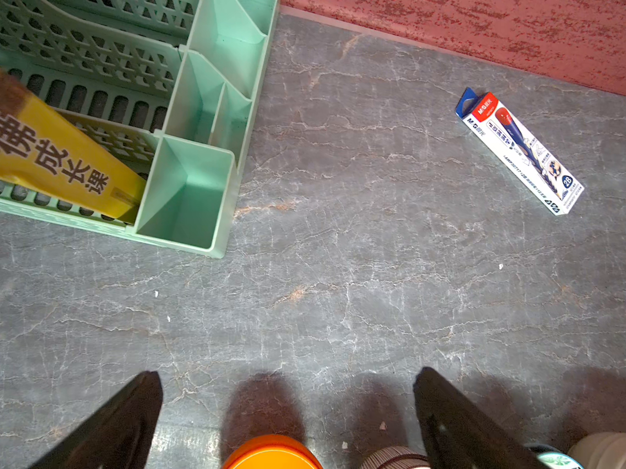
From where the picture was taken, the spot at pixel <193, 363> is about 27 cm away.
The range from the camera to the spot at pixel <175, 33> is 31 cm.
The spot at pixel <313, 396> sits 30 cm from the camera.
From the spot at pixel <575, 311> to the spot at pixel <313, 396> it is 36 cm.
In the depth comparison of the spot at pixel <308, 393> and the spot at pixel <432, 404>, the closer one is the spot at pixel <432, 404>.
